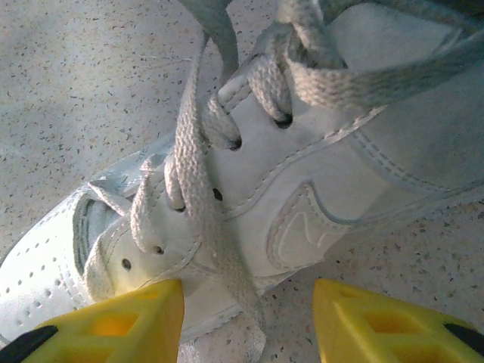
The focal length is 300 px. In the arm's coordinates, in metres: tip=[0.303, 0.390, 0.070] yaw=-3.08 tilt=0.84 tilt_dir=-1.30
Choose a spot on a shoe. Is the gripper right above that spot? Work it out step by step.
Shoe: pixel (343, 134)
Going straight down, the gripper lands at: (247, 294)
Error right in the image: about 0.030 m
Error up in the image: about 0.030 m
Image right, in the arm's axes = (cos(yaw), sin(yaw)) = (cos(-3.08), sin(-3.08)) = (-0.998, -0.062)
Image up, in the arm's axes = (-sin(yaw), cos(yaw)) = (0.062, -0.998)
Move = error right * image right + error up * image up = 0.030 * (-0.998, -0.062) + 0.030 * (0.062, -0.998) = (-0.028, -0.032) m
New position = tip + move = (0.303, 0.390) + (-0.028, -0.032) = (0.275, 0.358) m
Distance to move = sqrt((-0.028)^2 + (-0.032)^2) = 0.043 m
Lined up (within 0.02 m)? 0.043 >= 0.02, so no
